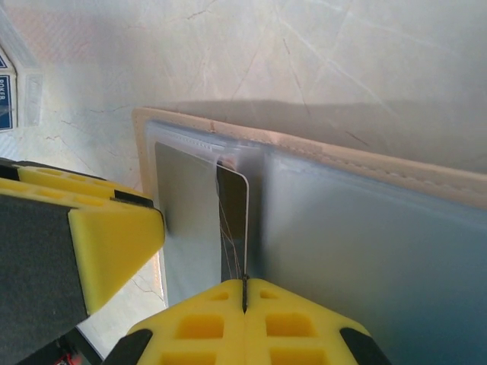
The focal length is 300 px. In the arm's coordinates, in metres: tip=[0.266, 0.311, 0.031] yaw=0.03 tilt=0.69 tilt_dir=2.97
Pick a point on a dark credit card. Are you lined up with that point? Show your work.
Dark credit card: pixel (232, 221)
Where the gripper would land if lowered vertically: (269, 275)
Gap right in the picture ≈ -0.017 m
Gap up in the picture ≈ 0.016 m
Picture right, in the arm's axes = (cos(yaw), sin(yaw)) = (cos(0.03), sin(0.03)) = (1.000, 0.030)
Picture up, in the arm's axes = (-sin(yaw), cos(yaw)) = (-0.030, 1.000)
Move = gap right · picture right + gap up · picture up = -0.017 · (1.000, 0.030) + 0.016 · (-0.030, 1.000) = (-0.017, 0.015) m
New position = tip + move = (0.266, 0.311) + (-0.017, 0.015) = (0.249, 0.326) m
Length of the move = √((-0.017)² + 0.015²) = 0.023 m
Lined up (within 0.02 m)? 0.023 ≥ 0.02, so no
